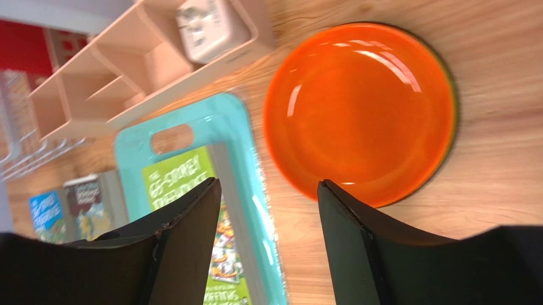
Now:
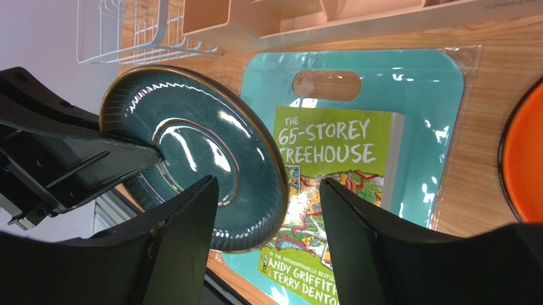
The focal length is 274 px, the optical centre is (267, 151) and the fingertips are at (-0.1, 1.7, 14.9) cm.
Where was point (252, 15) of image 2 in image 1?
[91, 108]
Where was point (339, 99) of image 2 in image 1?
[183, 147]
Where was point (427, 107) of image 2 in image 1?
[234, 132]
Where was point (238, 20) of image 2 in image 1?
[79, 116]
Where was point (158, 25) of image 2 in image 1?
[13, 144]
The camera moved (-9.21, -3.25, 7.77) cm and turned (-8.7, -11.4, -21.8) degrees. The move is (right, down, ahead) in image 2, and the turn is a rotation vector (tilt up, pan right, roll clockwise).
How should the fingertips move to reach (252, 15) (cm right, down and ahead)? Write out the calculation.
In image 1: (91, 108)
Lens distortion: small
Without the rotation = (91, 108) rotated by (8.7, 11.4, 21.8) degrees = (186, 20)
Shift in x = 186 - 252 = -66 px
Pixels from centre = 186 - 267 = -81 px
Depth = (focal length · move right - pixels from centre · move ahead) / shift = (274 · (-9.21) - (-81) · 7.77) / (-66) = (-2523.54 - (-629.37)) / (-66) = -1894.17 / (-66) = 28.7 cm
Right of the camera ≈ -1.6 cm
Down from the camera ≈ -14.5 cm
Offset = (right, down, depth) - fingertips = (-1.6, -14.5, 28.7) - (-0.1, 1.7, 14.9) = (-1.5, -16.2, 13.8) cm
Would the fingertips close on that exact spot? no
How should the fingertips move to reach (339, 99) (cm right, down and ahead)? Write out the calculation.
In image 1: (183, 147)
Lens distortion: small
Without the rotation = (183, 147) rotated by (8.7, 11.4, 21.8) degrees = (253, 86)
Shift in x = 253 - 339 = -86 px
Pixels from centre = 253 - 267 = -14 px
Depth = (focal length · move right - pixels from centre · move ahead) / shift = (274 · (-9.21) - (-14) · 7.77) / (-86) = (-2523.54 - (-108.78)) / (-86) = -2414.76 / (-86) = 28.1 cm
Right of the camera = (x - centre x) · depth / focal length = (339 - 267) · 28.1 / 274 = 7.4 cm
Down from the camera = (y - centre y) · depth / focal length = (99 - 151) · 28.1 / 274 = -5.3 cm
Offset = (right, down, depth) - fingertips = (7.4, -5.3, 28.1) - (-0.1, 1.7, 14.9) = (7.5, -7.0, 13.2) cm
Would the fingertips close on that exact spot? no
